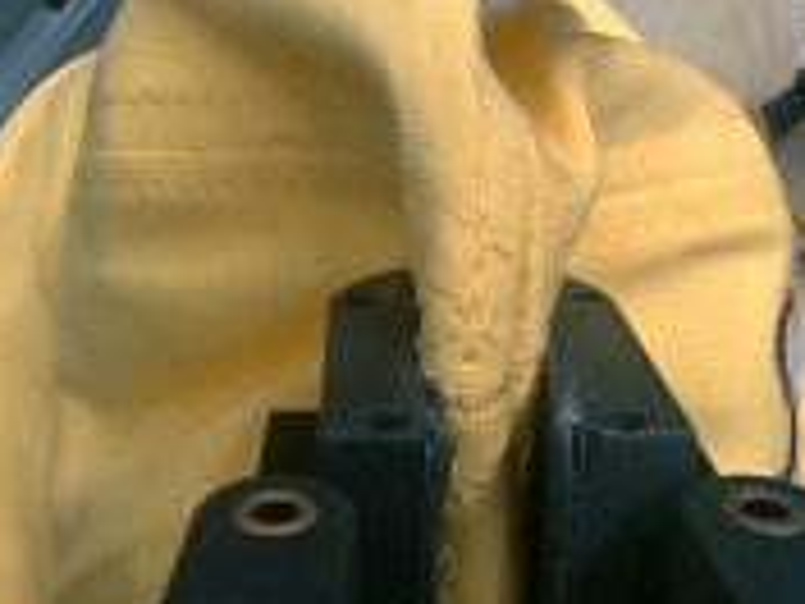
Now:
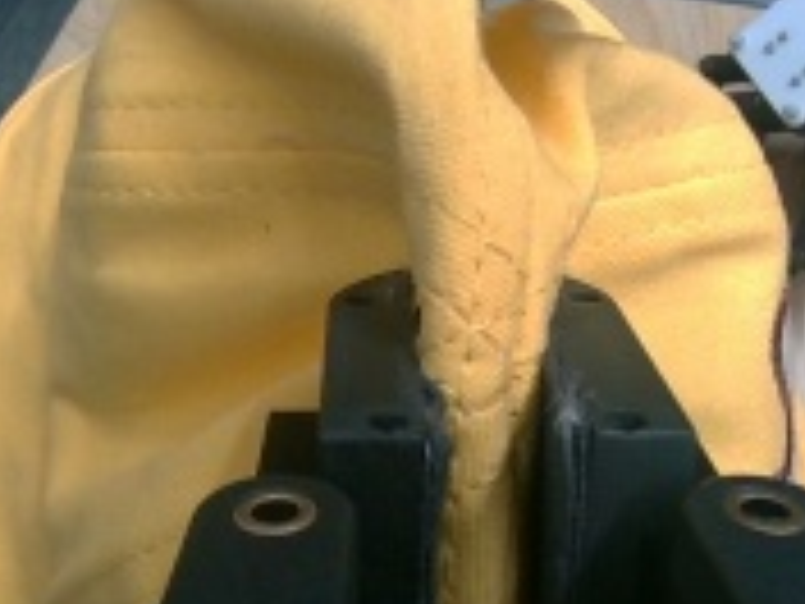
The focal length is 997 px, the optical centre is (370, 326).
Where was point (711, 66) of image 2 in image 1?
out of view
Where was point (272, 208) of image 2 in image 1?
moved
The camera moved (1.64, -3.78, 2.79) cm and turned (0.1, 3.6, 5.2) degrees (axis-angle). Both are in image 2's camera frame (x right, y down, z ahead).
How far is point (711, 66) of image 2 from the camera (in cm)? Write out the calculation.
Match in image 1: out of view, so can't triangulate
Depth by eye ~ 50.8 cm
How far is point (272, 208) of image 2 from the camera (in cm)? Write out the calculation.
Match in image 1: it moved, so can't triangulate
Depth by eye ~ 13.4 cm
